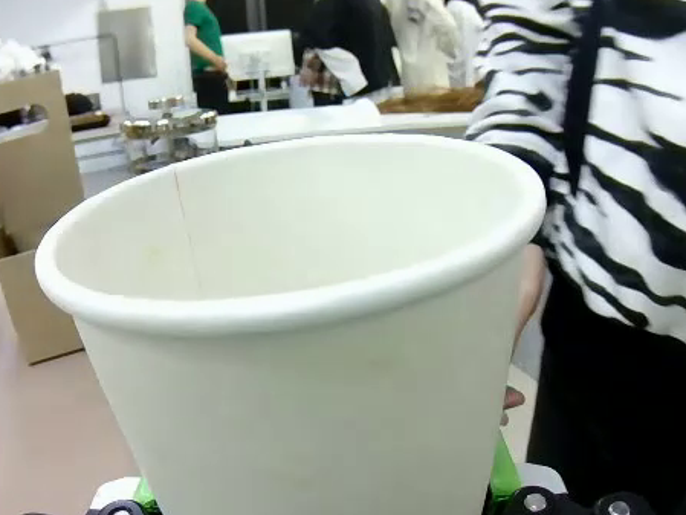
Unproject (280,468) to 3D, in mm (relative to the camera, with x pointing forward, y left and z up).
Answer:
(73, 8, -29)

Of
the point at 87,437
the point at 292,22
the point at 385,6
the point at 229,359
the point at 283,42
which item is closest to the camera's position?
the point at 229,359

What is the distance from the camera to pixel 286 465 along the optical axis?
0.238 feet

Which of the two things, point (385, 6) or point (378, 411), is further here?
point (385, 6)

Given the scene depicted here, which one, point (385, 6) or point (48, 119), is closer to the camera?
point (48, 119)

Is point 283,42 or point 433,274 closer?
point 433,274

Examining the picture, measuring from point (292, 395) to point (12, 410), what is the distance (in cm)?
36.1

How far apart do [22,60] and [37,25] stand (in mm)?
4349

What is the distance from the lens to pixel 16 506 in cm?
24.9

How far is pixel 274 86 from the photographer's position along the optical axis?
5.215 m

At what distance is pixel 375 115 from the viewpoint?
1713mm

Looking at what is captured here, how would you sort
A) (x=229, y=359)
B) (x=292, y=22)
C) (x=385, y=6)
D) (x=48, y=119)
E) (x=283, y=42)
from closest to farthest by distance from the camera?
(x=229, y=359)
(x=48, y=119)
(x=385, y=6)
(x=283, y=42)
(x=292, y=22)

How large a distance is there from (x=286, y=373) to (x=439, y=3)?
350.2cm

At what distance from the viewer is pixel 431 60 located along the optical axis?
10.328 ft

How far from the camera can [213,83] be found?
4.435 m

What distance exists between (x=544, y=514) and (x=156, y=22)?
6598 mm

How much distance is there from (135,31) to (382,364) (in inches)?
257.92

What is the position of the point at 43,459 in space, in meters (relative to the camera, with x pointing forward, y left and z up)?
(0.288, 0.181, -0.122)

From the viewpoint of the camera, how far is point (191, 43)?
156.30 inches

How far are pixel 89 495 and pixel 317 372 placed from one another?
266 mm

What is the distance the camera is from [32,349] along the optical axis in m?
0.392

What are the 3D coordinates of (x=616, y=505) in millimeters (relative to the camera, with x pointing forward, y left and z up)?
(92, -55, -47)

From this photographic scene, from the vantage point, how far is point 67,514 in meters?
0.248
